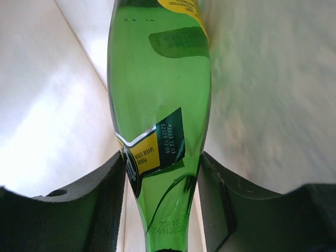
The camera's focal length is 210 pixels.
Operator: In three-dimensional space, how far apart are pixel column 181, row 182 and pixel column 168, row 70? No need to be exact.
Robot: about 0.06m
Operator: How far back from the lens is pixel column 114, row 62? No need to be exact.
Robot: about 0.11m
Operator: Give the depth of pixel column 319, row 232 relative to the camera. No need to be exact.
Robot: about 0.04m
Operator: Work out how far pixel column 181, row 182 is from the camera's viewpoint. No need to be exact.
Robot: about 0.12m
